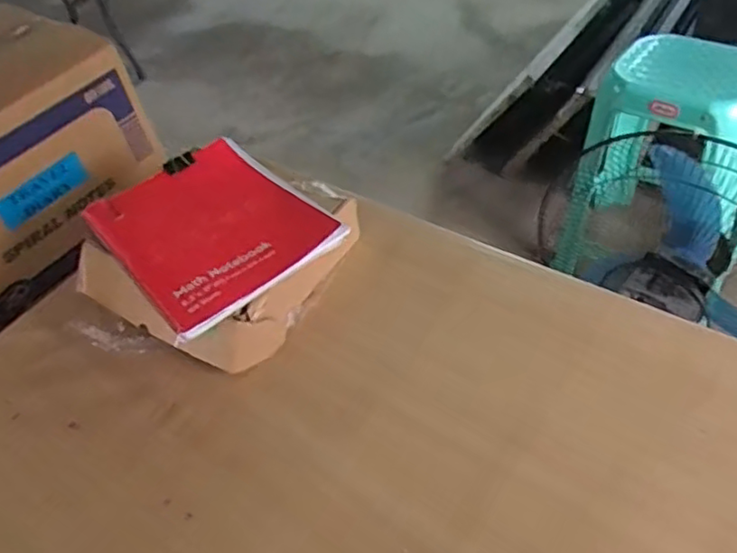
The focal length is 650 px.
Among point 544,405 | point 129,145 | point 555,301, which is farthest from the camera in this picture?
point 129,145

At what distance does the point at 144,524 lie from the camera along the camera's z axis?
631 millimetres

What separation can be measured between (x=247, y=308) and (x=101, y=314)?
28.0 cm

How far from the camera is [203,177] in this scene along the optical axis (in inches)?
33.85

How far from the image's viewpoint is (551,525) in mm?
573

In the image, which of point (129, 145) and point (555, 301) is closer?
point (555, 301)

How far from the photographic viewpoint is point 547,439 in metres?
0.63

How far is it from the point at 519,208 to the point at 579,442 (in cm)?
192.3

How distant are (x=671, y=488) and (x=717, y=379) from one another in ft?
0.41

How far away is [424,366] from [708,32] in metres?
1.59

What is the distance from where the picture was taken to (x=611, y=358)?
686 millimetres

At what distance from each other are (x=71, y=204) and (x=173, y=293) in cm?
46.0

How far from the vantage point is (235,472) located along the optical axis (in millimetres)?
638

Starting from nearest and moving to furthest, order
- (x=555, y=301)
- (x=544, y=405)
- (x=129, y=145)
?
(x=544, y=405)
(x=555, y=301)
(x=129, y=145)

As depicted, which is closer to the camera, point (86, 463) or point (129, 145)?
point (86, 463)

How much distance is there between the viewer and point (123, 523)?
2.098 feet

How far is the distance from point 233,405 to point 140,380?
0.402ft

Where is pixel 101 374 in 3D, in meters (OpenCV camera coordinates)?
(-0.312, 0.115, 0.760)

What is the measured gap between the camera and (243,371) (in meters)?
0.73

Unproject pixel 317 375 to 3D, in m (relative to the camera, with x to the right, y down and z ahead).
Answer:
(-0.055, 0.106, 0.699)

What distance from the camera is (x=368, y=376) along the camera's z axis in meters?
0.69

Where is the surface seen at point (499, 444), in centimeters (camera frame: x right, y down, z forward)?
(12.8, 16.3, 63.3)
